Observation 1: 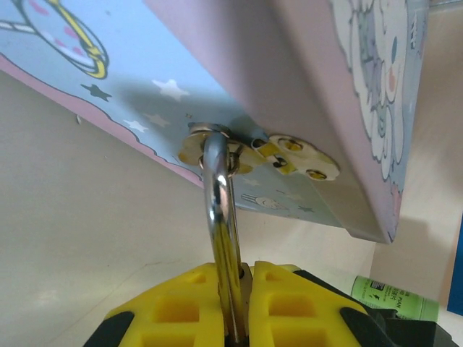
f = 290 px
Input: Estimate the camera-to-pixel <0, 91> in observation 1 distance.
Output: Looks like 7.5 cm.
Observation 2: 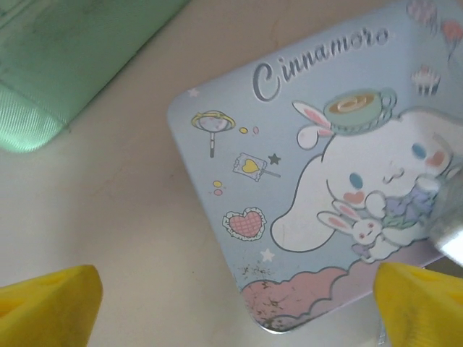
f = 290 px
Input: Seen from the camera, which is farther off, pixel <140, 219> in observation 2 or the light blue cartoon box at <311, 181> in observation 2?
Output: I think pixel <140, 219> in observation 2.
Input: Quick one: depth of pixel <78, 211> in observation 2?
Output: Roughly 22.1 cm from the viewpoint.
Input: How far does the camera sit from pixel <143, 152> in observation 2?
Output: 22.9 cm, roughly.
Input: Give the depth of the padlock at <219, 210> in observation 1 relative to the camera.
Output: It's about 6.4 cm away.
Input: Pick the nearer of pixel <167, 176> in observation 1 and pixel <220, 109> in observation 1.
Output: Pretty sure it's pixel <220, 109> in observation 1.
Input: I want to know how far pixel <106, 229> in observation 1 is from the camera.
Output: 10.4 cm.
